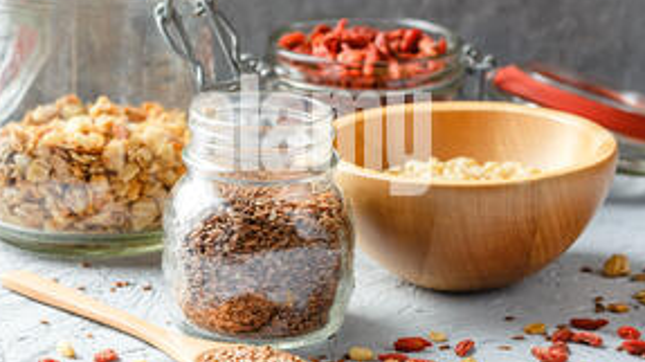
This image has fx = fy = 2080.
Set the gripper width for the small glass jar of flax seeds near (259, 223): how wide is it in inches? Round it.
Something like 3 in.
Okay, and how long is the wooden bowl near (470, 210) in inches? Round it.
My estimate is 4 in.
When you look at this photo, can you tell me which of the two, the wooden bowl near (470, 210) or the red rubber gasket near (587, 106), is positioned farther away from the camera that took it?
It's the red rubber gasket.
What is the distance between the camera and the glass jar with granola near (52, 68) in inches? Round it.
Estimated at 38 in.
